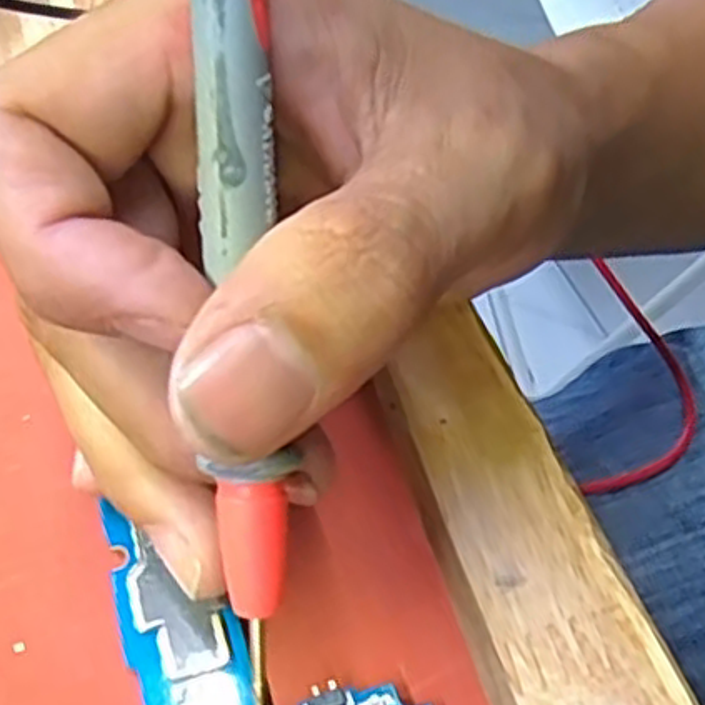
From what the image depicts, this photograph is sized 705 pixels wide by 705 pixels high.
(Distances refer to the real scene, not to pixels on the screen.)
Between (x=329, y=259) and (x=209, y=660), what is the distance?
0.236 feet

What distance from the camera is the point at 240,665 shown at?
15.4 cm

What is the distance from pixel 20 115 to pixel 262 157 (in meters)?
0.03

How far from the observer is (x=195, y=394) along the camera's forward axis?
4.56 inches

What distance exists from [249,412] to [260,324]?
11 mm

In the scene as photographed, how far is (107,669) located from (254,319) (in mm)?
70

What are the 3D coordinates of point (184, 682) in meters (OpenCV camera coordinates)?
(-0.027, 0.051, 0.153)

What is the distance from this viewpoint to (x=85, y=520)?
0.563ft

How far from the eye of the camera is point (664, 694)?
0.17 m

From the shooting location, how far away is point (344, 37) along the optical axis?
0.15 meters

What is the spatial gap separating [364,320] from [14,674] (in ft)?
0.28

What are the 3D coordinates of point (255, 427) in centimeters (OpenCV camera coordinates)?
(-1.2, 0.9, 11.8)

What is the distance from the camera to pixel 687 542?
1.108 ft

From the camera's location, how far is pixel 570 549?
18.3cm

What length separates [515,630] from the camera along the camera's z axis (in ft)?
0.56

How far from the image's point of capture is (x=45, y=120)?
126 millimetres

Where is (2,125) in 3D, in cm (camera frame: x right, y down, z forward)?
(-4.6, -3.0, 12.3)
